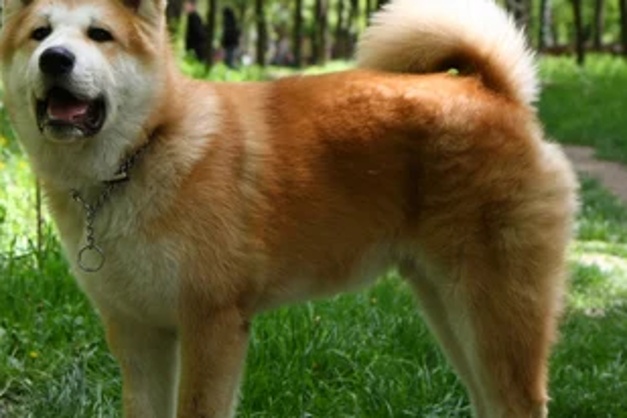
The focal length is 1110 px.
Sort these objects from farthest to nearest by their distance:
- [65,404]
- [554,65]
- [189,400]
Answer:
[554,65], [65,404], [189,400]

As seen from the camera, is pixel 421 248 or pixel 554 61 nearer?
pixel 421 248

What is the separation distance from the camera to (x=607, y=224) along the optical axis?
8.59 metres

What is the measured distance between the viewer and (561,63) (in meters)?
23.2

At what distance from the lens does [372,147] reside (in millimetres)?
3636

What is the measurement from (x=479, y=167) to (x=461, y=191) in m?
0.10

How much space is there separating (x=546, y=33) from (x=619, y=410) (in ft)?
107

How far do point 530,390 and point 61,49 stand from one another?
1775mm

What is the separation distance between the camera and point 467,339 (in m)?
3.56

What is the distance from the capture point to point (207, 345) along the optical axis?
3345 millimetres

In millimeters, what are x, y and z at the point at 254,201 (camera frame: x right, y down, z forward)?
(-185, -22, 3497)

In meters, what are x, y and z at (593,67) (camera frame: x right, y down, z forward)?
(5.21, -2.63, 21.10)

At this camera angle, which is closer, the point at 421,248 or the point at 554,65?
the point at 421,248

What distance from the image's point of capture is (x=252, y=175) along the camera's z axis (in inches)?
139

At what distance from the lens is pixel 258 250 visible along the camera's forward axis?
11.4ft

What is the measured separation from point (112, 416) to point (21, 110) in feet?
4.40

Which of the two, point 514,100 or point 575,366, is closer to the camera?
point 514,100

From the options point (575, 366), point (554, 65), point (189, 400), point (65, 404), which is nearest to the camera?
point (189, 400)

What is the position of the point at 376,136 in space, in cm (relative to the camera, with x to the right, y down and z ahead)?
(20, -23, 364)

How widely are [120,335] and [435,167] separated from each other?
1.14m

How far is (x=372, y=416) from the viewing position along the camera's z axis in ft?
14.3

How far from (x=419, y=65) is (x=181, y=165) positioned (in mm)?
1017

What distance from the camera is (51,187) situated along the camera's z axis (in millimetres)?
3528
